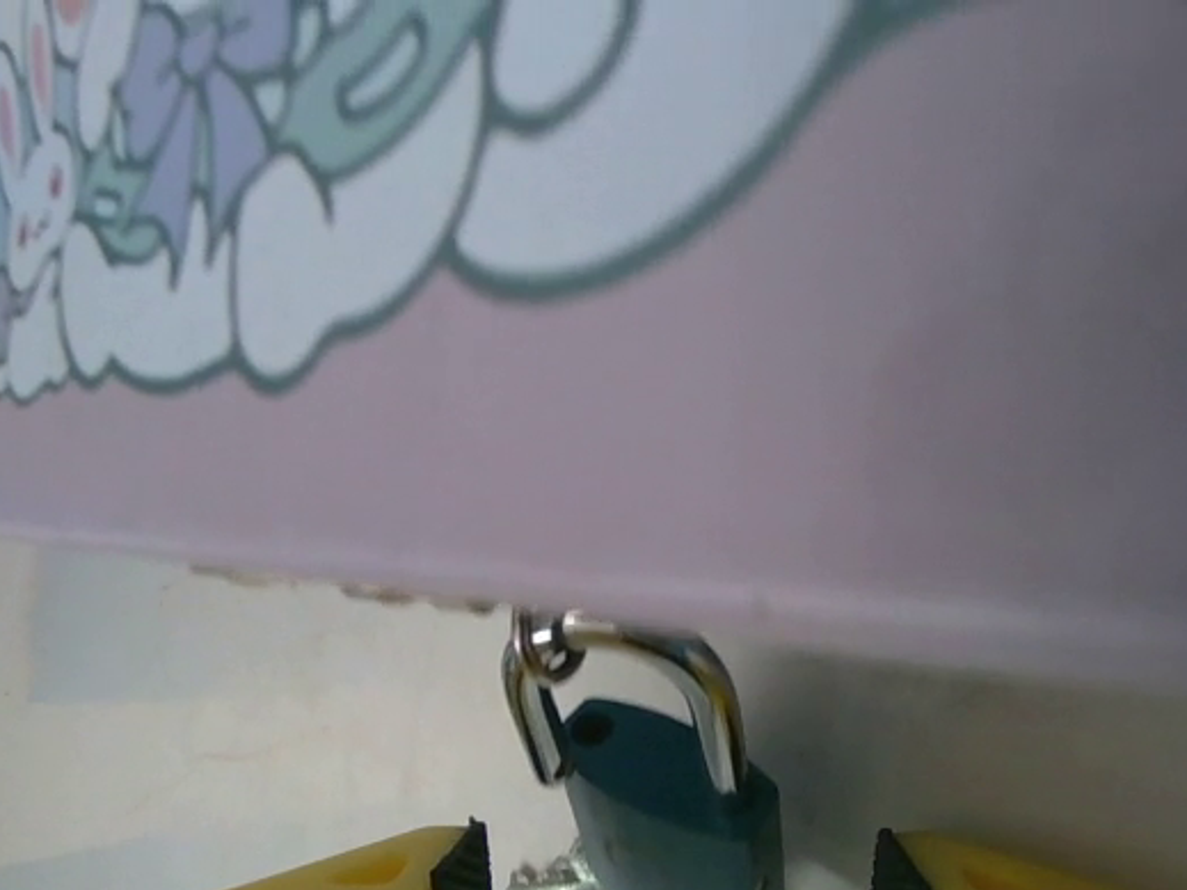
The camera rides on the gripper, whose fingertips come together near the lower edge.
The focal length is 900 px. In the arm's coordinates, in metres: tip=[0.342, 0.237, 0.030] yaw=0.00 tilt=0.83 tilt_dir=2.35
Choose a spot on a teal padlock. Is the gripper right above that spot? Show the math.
Teal padlock: pixel (680, 843)
Spot straight below the gripper: (683, 870)
Offset right in the picture ≈ 0.001 m
Offset up in the picture ≈ 0.003 m
Picture right, in the arm's axes = (cos(yaw), sin(yaw)) = (cos(0.00), sin(0.00)) = (1.000, 0.000)
Picture up, in the arm's axes = (-sin(yaw), cos(yaw)) = (0.000, 1.000)
Move = offset right × picture right + offset up × picture up = 0.001 × (1.000, 0.000) + 0.003 × (0.000, 1.000) = (0.001, 0.003) m
Goal = tip + move = (0.342, 0.237) + (0.001, 0.003) = (0.343, 0.240) m
Distance to move = √(0.001² + 0.003²) = 0.003 m
Lined up (within 0.02 m)? 0.003 < 0.02, so yes
